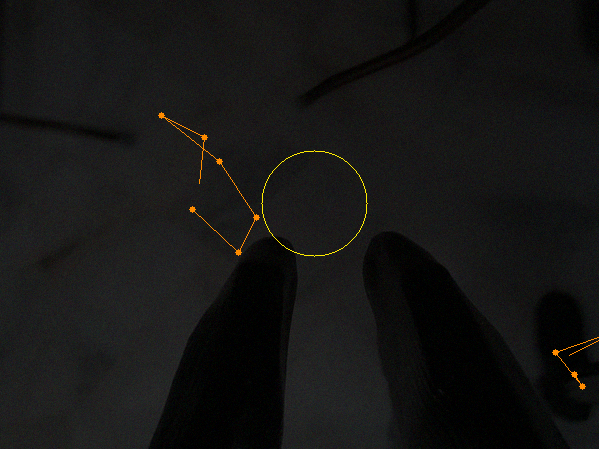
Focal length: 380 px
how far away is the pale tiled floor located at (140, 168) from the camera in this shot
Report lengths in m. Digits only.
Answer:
0.811
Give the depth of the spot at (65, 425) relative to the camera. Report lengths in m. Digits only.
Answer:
0.796
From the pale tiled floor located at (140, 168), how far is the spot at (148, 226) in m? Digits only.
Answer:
0.127
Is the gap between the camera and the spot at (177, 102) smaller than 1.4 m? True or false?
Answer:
True.
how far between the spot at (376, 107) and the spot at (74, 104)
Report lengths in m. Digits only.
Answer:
0.665
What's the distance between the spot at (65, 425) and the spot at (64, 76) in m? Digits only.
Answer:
0.761
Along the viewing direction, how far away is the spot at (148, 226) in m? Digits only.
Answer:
0.794
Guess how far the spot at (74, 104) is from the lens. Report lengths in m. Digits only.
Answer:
0.846
